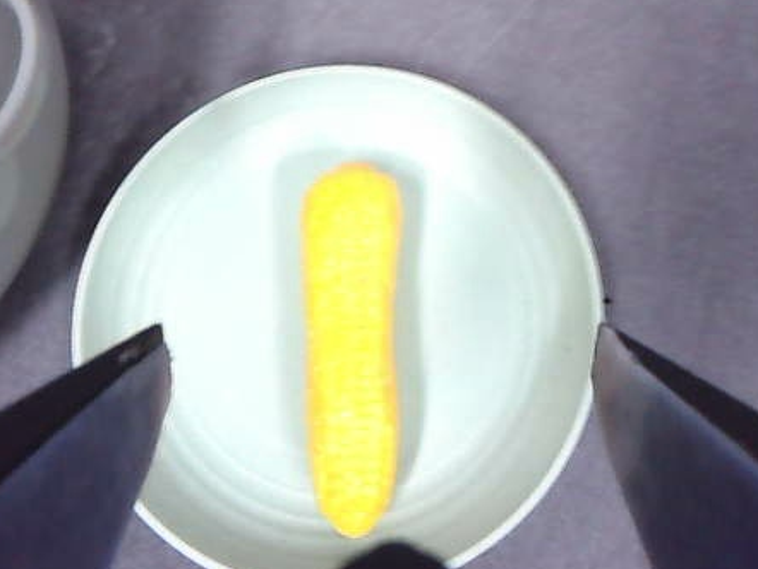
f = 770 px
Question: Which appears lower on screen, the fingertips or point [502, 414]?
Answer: point [502, 414]

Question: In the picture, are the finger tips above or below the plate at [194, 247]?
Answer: below

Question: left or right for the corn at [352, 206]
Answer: left

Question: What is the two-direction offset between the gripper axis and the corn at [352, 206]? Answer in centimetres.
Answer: left by 1.1 cm and down by 3.7 cm

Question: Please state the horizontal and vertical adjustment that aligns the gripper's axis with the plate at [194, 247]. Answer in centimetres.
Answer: left by 7.8 cm and down by 6.5 cm

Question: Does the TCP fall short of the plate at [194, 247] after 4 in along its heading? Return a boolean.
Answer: true

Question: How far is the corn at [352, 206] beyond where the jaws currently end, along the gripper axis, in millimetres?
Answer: roughly 155 mm

